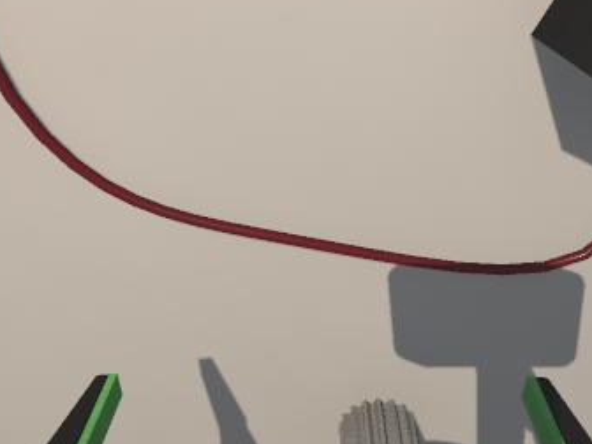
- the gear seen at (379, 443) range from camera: 17.8 cm
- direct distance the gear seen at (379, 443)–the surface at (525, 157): 10.0 cm
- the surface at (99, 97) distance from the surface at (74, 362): 9.2 cm
